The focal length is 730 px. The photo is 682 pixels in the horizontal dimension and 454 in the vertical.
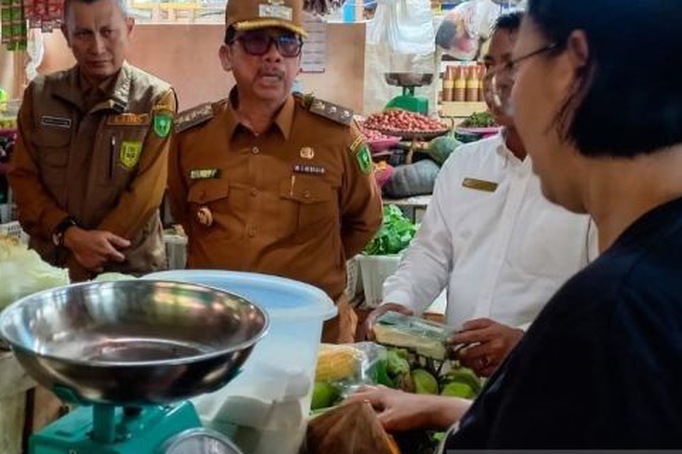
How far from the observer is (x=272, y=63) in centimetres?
255

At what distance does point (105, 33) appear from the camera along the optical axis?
2.73 metres

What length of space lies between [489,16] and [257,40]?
3.91 m

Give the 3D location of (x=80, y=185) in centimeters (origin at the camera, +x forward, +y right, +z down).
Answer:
(282, -105, -17)

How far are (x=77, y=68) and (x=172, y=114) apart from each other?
0.46 meters

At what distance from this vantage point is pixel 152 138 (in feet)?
9.23

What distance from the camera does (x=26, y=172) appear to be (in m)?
2.86

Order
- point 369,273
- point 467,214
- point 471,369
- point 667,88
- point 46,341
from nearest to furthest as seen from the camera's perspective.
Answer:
point 667,88, point 46,341, point 471,369, point 467,214, point 369,273

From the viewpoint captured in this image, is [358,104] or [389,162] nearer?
[389,162]

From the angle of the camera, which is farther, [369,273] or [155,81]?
[369,273]

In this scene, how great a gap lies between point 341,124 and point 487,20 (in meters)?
3.65

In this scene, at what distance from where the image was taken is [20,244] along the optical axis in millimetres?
1578

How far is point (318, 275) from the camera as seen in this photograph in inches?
104

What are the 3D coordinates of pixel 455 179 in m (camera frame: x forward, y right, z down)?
(2.47, 0.38, -0.16)

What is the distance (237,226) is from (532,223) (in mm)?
1019

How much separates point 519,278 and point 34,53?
872 centimetres

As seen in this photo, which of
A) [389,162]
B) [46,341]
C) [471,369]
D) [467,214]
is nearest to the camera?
[46,341]

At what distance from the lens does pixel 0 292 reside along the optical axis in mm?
1368

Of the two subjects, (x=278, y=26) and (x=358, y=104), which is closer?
(x=278, y=26)

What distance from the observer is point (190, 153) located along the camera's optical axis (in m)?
2.71

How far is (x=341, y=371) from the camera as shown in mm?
1681

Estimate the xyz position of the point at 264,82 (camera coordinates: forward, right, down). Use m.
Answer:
(2.55, -0.27, -0.51)

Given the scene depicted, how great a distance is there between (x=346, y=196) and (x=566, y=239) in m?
0.89
